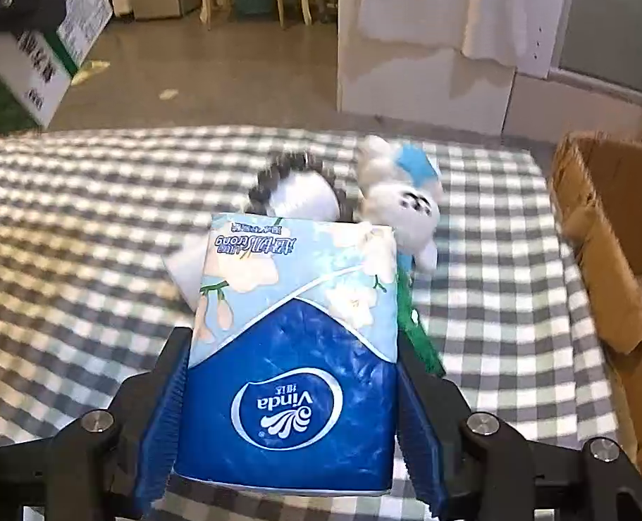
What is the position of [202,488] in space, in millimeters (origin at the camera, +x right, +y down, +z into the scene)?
(-50, 102, 169)

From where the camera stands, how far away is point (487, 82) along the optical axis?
4.291 ft

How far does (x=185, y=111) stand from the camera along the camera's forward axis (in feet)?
5.125

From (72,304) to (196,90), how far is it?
5.561 feet

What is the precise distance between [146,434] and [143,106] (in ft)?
5.980

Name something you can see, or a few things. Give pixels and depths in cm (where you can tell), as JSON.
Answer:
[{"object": "blue Vinda tissue pack", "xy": [290, 360], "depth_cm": 10.1}, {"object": "white plush toy", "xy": [402, 196]}, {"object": "checked tablecloth", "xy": [8, 260], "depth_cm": 25.2}]

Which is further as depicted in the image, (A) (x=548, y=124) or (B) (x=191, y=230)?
(A) (x=548, y=124)

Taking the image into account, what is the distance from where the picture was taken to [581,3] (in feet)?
3.472

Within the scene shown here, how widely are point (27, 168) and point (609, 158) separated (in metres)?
0.496

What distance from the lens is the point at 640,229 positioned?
331mm

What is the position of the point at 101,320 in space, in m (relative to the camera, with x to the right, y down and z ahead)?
(-0.124, 0.036, 0.225)

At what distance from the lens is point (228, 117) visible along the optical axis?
1.520m

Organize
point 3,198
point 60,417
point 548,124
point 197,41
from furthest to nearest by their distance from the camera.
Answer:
point 197,41 → point 548,124 → point 3,198 → point 60,417

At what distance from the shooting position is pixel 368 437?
3.72 inches

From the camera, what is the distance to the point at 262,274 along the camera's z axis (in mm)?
110

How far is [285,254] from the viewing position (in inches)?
4.41

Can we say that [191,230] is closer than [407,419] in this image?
No

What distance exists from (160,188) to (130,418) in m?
0.248
